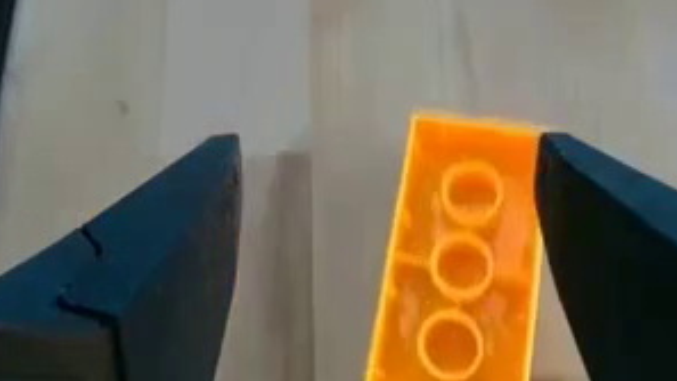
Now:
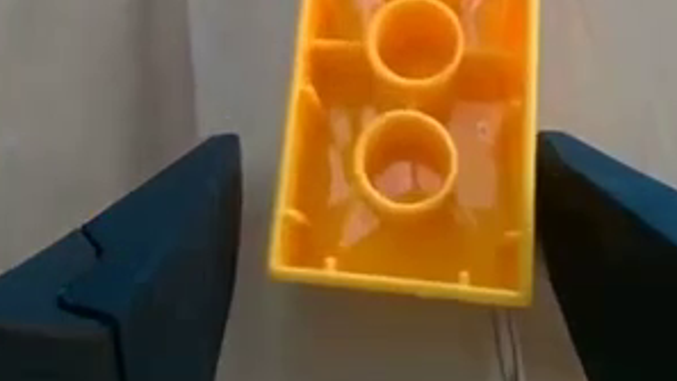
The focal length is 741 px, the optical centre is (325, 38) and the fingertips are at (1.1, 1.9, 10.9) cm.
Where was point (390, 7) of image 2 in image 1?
[447, 241]
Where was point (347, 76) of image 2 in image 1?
[417, 282]
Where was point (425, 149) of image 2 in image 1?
[462, 339]
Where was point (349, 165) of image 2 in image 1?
[415, 343]
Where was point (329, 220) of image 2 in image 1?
[400, 378]
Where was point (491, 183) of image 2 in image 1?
[502, 366]
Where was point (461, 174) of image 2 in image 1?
[484, 358]
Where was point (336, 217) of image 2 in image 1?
[404, 377]
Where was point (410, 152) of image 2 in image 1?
[453, 340]
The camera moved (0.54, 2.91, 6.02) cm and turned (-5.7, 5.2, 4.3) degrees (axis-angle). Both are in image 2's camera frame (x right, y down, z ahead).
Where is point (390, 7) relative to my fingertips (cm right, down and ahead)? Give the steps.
In image 1: (447, 241)
Lens distortion: small
With the camera's turn undone = (447, 241) rotated by (5.7, -5.2, -4.3) degrees = (389, 155)
Disparity in y = 155 − 7 = 148 px
Pixels from centre = 155 − 38 = 117 px
Depth = (focal length × move down − pixels from centre × move ahead) / disparity = (741 × 2.91 − 117 × 6.02) / 148 = (2156.31 − 704.34) / 148 = 1451.97 / 148 = 9.8 cm
Right of the camera = (x − centre x) × depth / focal length = (390 − 325) × 9.8 / 741 = 0.9 cm
Down from the camera = (y − centre y) × depth / focal length = (7 − 38) × 9.8 / 741 = -0.4 cm
From the fingertips = (right, down, depth) − fingertips = (0.9, -0.4, 9.8) − (1.1, 1.9, 10.9) = (-0.2, -2.3, -1.1) cm
Between the fingers? no
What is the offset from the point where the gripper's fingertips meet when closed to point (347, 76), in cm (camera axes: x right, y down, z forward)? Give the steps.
In image 1: (417, 282)
Lens distortion: small
With the camera's turn undone = (417, 282) rotated by (5.7, -5.2, -4.3) degrees = (362, 196)
Disparity in y = 196 − 76 = 120 px
Pixels from centre = 196 − 38 = 158 px
Depth = (focal length × move down − pixels from centre × move ahead) / disparity = (741 × 2.91 − 158 × 6.02) / 120 = (2156.31 − 951.16) / 120 = 1205.15 / 120 = 10.0 cm
Right of the camera = (x − centre x) × depth / focal length = (347 − 325) × 10.0 / 741 = 0.3 cm
Down from the camera = (y − centre y) × depth / focal length = (76 − 38) × 10.0 / 741 = 0.5 cm
From the fingertips = (right, down, depth) − fingertips = (0.3, 0.5, 10.0) − (1.1, 1.9, 10.9) = (-0.8, -1.4, -0.9) cm
Between the fingers? maybe
